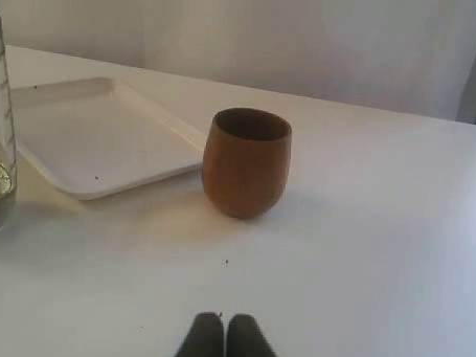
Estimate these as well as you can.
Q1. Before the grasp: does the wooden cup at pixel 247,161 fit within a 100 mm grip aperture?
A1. Yes.

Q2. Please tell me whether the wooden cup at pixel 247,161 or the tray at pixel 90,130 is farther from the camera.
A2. The tray.

